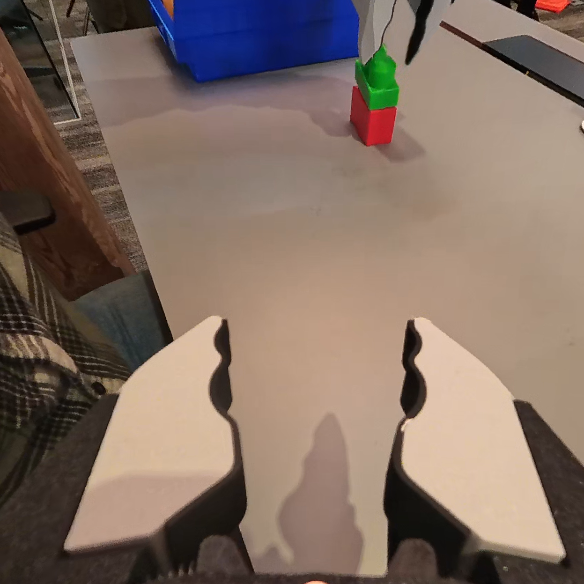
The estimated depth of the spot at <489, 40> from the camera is 66.4 centimetres.
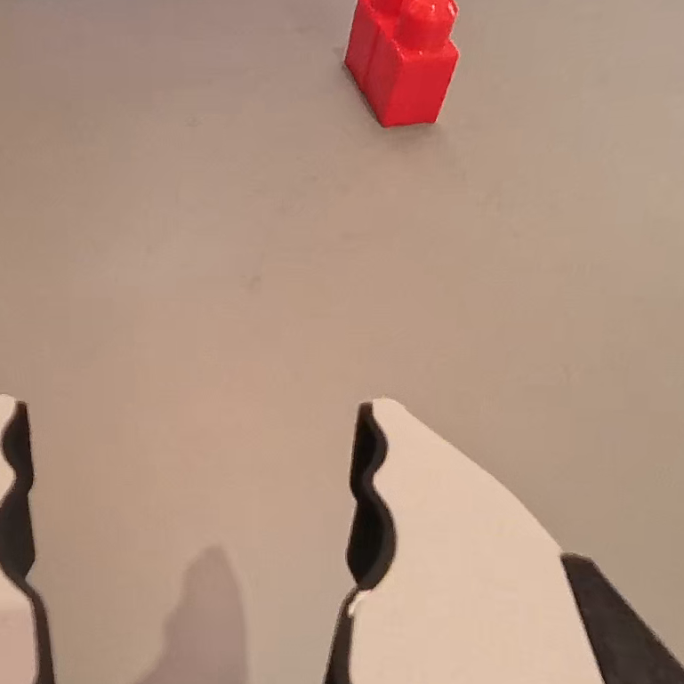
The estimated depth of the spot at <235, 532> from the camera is 25.1 centimetres.
